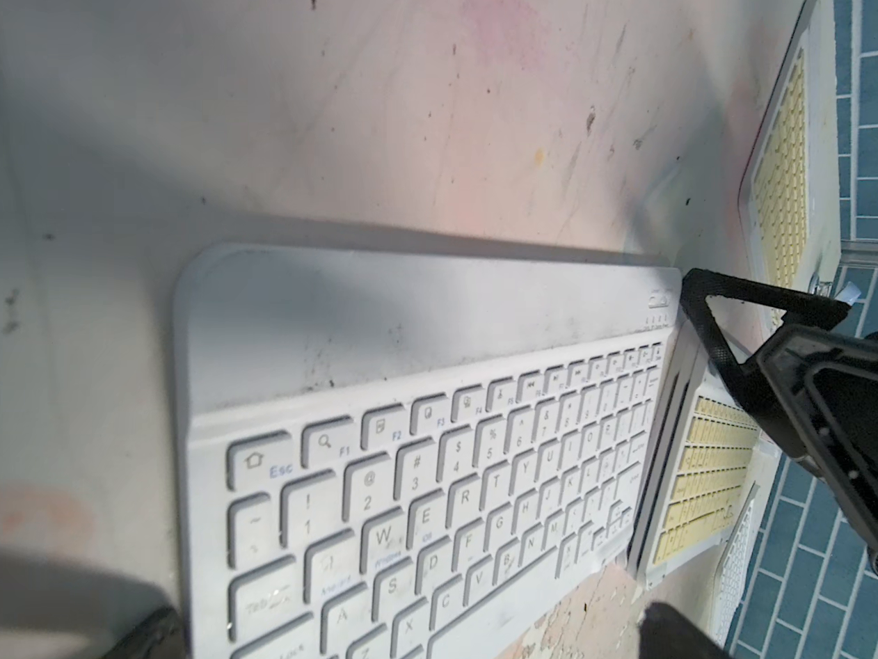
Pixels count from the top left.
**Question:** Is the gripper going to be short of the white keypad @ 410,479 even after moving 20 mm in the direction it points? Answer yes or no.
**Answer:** Yes.

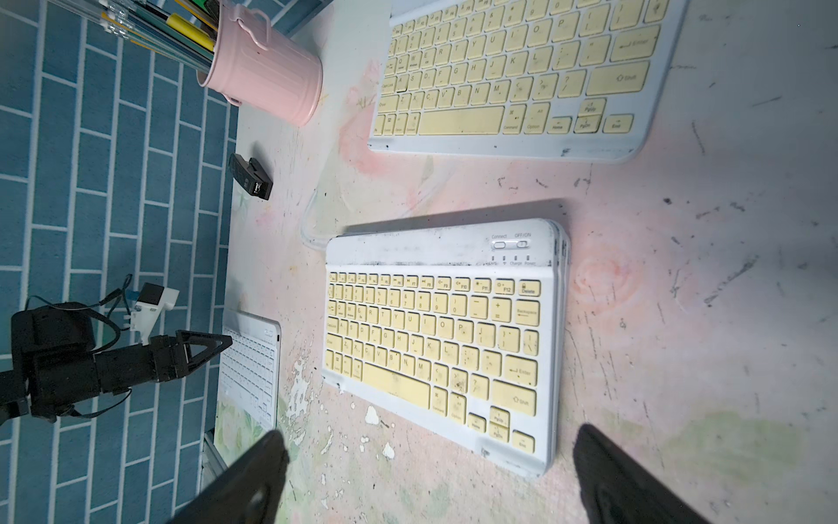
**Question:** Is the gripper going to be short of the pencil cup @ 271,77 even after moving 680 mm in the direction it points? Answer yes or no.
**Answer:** No.

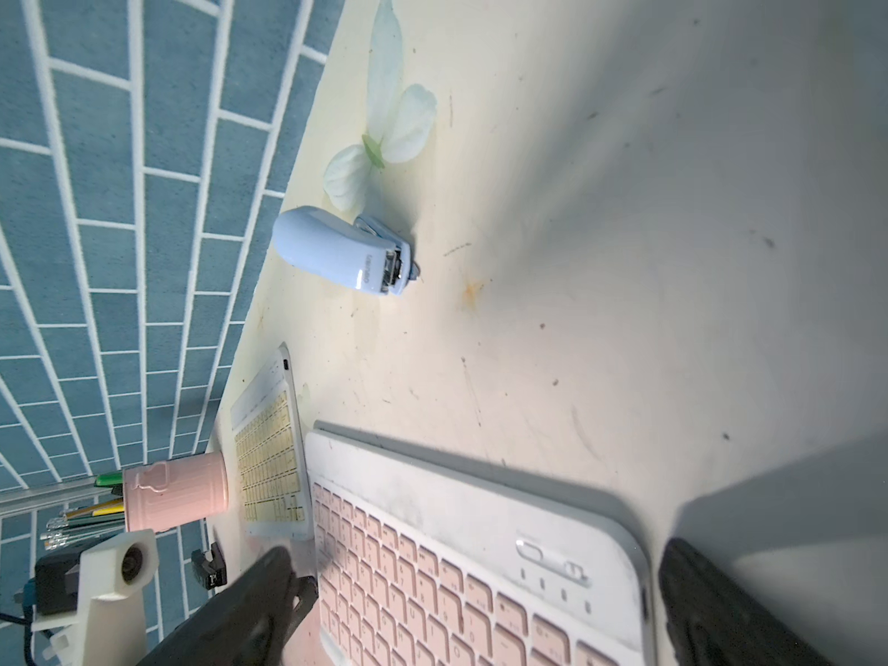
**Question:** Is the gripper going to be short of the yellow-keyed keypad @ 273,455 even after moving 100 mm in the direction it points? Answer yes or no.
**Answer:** Yes.

